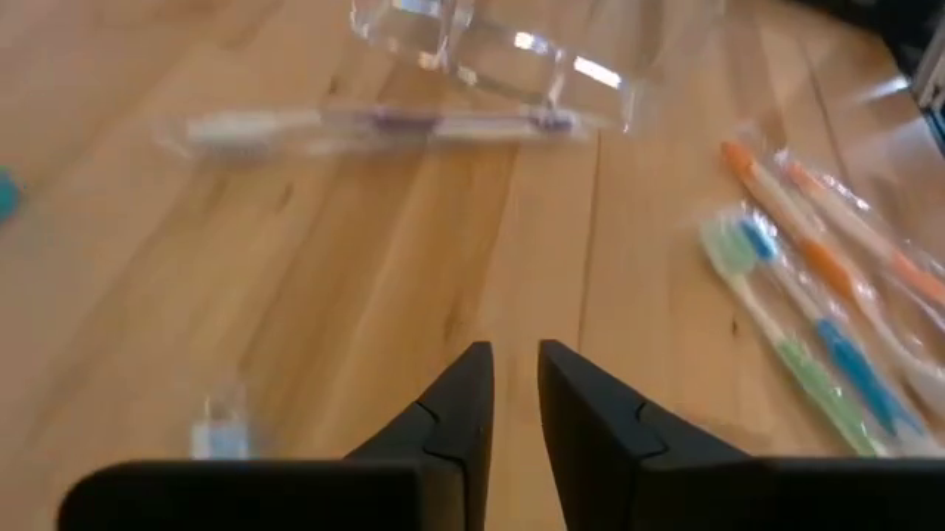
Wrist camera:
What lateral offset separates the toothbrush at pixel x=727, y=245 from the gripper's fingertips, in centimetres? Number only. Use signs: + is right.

12.3

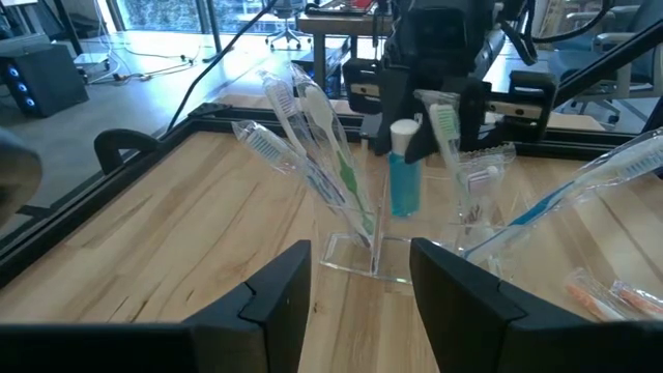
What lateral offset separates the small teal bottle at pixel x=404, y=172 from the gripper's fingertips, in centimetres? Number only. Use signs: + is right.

4.8

